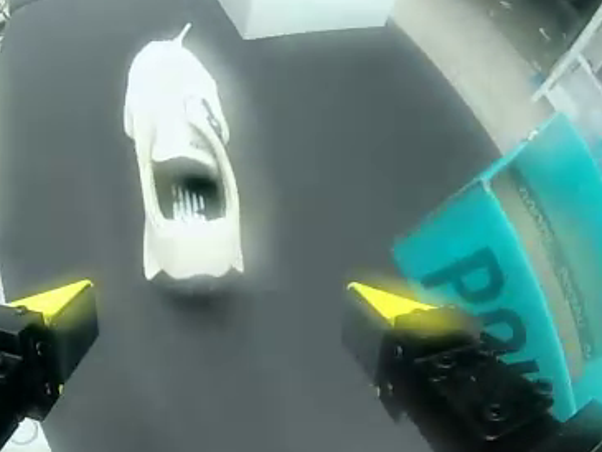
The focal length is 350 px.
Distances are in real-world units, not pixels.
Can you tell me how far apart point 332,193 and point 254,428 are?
26.0 centimetres

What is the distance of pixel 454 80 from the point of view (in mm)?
1906

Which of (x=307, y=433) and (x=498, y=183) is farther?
(x=498, y=183)

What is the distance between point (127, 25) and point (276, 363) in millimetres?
489

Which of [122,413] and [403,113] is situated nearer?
[122,413]

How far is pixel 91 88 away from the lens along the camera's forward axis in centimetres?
35.2

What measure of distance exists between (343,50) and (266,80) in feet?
0.53

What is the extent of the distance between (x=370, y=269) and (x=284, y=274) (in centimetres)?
9.6

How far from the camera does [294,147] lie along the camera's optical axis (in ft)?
1.32

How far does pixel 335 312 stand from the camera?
1.141ft

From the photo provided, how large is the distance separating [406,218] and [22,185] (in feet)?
1.46

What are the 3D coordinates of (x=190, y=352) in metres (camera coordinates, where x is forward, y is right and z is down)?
(0.292, -0.094, 0.118)

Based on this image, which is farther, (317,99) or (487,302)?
(317,99)

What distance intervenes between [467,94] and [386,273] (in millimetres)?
1962

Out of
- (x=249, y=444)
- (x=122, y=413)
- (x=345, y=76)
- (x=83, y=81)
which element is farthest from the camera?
(x=345, y=76)

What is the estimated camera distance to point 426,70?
54.9cm

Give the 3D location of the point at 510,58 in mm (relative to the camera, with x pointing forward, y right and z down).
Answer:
(2353, 1894, -1273)

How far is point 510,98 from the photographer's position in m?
2.07

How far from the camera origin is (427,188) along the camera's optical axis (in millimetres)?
442

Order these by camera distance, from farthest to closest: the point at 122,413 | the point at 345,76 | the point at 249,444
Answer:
the point at 345,76 > the point at 249,444 > the point at 122,413

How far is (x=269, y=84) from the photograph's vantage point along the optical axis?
429 millimetres

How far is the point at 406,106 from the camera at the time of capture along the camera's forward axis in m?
0.49

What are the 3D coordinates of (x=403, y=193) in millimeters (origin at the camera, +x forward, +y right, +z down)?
(426, 130, -36)
